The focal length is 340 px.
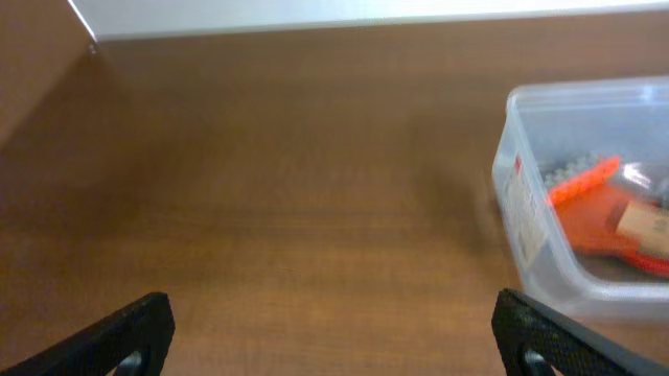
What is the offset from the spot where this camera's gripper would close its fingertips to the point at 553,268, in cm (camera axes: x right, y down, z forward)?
(15.0, 2.1, 13.5)

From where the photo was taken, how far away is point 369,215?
0.36 meters

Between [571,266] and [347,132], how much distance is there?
28.8cm

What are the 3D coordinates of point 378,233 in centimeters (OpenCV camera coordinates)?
(4.4, 4.5, 34.6)

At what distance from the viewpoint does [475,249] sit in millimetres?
325

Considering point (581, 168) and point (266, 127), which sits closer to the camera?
point (581, 168)

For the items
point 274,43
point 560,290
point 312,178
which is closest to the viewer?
point 560,290

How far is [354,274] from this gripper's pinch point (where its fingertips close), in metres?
0.23

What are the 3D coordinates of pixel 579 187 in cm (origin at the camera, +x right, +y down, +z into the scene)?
(23.6, -0.2, 32.4)

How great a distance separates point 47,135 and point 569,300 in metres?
0.67

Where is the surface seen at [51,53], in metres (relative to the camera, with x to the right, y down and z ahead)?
(-0.489, -0.233, 0.578)

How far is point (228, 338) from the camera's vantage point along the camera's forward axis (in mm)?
300

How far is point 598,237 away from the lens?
0.961 ft

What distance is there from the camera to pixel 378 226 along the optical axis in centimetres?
35.1

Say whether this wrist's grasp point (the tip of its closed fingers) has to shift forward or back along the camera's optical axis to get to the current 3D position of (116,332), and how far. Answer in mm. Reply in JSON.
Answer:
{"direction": "back", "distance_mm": 23}

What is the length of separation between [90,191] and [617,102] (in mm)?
578

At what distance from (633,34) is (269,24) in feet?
1.86

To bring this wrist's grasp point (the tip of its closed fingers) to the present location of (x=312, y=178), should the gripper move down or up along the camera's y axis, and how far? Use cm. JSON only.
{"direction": "up", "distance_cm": 4.7}

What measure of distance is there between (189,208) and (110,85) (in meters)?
0.33

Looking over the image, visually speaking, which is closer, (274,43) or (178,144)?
(178,144)

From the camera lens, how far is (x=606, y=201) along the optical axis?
31.5cm

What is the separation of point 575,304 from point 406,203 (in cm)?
16.9

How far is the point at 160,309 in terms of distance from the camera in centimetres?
9.0

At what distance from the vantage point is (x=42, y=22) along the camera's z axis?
0.56m

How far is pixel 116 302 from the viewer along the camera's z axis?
1.089 ft

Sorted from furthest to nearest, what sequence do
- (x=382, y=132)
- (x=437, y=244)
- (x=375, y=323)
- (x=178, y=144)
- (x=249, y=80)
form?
1. (x=249, y=80)
2. (x=178, y=144)
3. (x=382, y=132)
4. (x=437, y=244)
5. (x=375, y=323)
